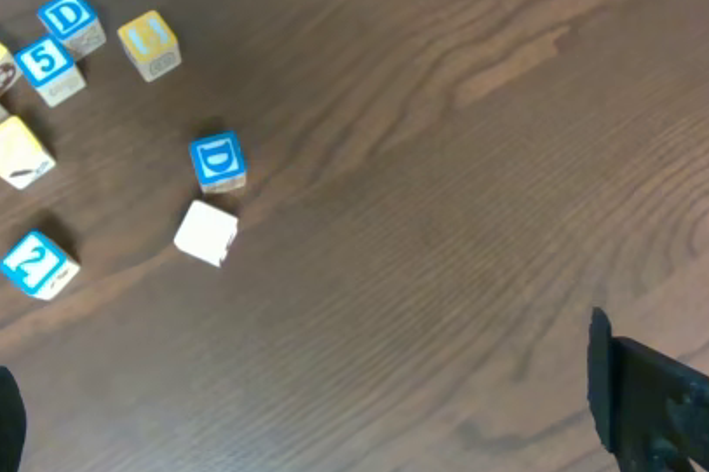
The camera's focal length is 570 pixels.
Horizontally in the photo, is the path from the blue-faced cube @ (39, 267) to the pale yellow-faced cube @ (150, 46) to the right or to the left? right
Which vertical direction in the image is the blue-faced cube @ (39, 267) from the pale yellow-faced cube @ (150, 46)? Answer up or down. down
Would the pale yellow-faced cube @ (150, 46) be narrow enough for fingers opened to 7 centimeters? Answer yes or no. yes
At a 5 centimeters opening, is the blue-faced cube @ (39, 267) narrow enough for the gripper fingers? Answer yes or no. yes
